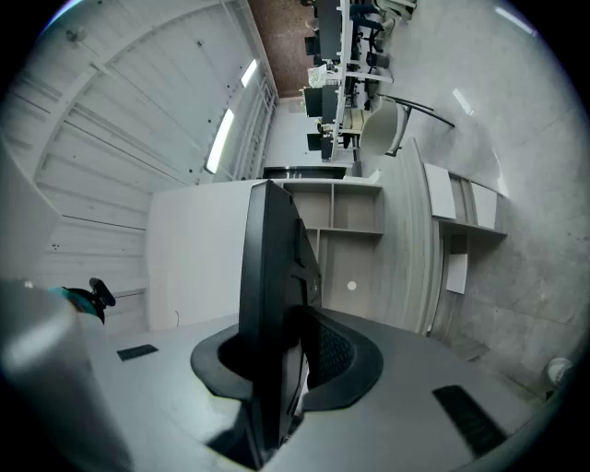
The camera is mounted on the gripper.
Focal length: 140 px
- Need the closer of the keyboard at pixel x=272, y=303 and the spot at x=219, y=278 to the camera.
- The keyboard at pixel x=272, y=303.
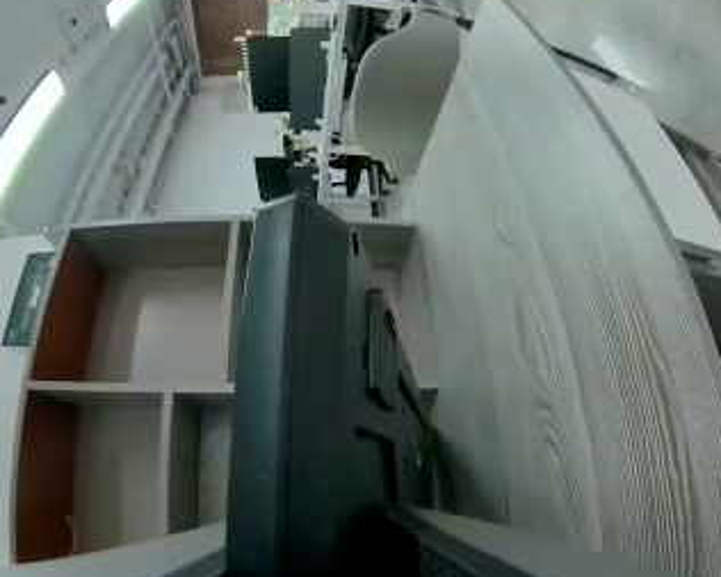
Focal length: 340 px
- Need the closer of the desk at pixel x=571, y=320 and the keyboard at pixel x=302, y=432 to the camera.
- The keyboard.
